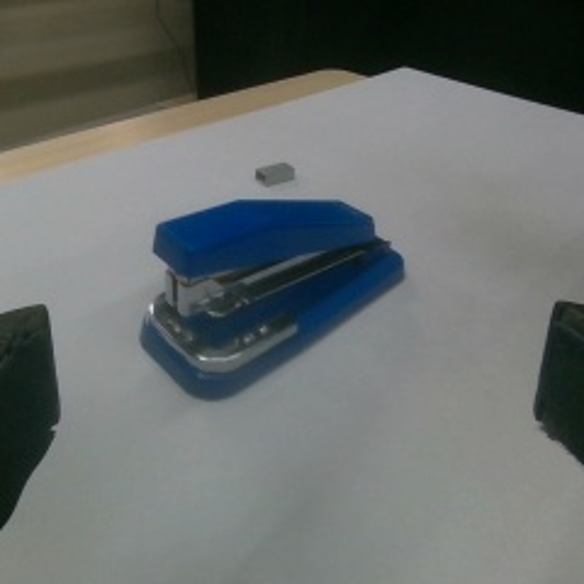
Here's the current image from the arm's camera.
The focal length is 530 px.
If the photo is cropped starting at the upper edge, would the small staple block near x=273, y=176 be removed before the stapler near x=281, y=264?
yes
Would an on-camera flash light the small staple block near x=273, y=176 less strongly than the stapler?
yes
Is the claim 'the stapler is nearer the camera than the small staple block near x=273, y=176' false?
no
